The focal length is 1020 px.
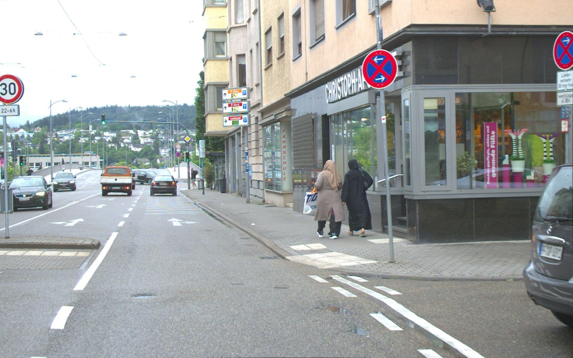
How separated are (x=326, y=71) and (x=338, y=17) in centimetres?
235

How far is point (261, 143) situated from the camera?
153 feet

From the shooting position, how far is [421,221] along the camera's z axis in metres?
20.2

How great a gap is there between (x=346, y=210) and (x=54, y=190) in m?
24.5

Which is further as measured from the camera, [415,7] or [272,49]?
[272,49]

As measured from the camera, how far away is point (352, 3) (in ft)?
82.5

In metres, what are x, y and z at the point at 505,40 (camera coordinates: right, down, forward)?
(3.92, -2.37, 18.14)

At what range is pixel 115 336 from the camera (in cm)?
924

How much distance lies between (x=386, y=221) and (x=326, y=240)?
5.92ft

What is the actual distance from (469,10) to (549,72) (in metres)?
1.81

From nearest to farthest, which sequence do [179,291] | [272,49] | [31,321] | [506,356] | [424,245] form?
1. [506,356]
2. [31,321]
3. [179,291]
4. [424,245]
5. [272,49]

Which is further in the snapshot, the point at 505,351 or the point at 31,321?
the point at 31,321

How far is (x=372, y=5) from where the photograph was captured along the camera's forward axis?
22.0 metres

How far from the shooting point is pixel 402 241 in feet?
60.7

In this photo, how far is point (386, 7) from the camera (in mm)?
20248

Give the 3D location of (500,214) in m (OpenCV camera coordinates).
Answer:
(3.82, 0.69, 18.12)

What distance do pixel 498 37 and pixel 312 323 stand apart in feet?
32.2

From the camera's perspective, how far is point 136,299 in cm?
1151

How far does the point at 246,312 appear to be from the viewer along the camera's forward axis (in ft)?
34.4

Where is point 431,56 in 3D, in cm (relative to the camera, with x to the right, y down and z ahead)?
(257, -208, 1796)

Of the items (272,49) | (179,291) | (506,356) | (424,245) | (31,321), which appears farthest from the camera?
(272,49)

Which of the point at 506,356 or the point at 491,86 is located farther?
the point at 491,86

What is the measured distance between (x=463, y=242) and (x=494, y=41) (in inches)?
140
